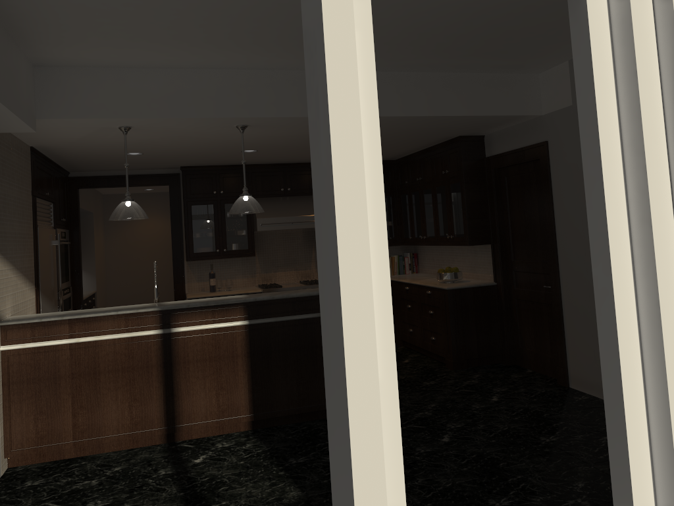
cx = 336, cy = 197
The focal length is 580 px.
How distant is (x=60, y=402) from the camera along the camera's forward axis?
4.39 m

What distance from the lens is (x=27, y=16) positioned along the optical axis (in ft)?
11.4

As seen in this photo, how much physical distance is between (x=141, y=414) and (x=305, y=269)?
158 inches

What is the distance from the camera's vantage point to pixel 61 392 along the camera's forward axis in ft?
14.4

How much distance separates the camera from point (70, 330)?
445 centimetres

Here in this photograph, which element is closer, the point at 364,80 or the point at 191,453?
the point at 364,80

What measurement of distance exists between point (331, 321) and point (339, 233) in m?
0.18

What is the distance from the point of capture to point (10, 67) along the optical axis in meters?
3.76

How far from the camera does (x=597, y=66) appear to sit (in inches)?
53.8

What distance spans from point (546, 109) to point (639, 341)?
460 cm

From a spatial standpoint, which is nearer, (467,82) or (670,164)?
(670,164)

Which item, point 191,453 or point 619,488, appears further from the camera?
point 191,453

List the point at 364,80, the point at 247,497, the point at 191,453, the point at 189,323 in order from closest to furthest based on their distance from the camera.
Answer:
the point at 364,80 → the point at 247,497 → the point at 191,453 → the point at 189,323

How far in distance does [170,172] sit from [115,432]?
4106mm

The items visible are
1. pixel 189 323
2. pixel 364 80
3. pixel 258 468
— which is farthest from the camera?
pixel 189 323

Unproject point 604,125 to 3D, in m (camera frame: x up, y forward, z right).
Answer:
(0.17, 1.36, 0.63)

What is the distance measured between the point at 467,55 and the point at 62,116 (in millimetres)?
3282

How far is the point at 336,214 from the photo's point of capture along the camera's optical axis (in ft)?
3.55

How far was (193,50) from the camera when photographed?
170 inches

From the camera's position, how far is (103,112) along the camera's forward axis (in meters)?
4.55

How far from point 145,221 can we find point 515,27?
341 inches

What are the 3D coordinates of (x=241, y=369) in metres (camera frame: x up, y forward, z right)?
(-1.40, 4.77, -0.79)

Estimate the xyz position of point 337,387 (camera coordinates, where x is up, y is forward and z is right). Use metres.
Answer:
(-0.36, 1.12, 0.00)
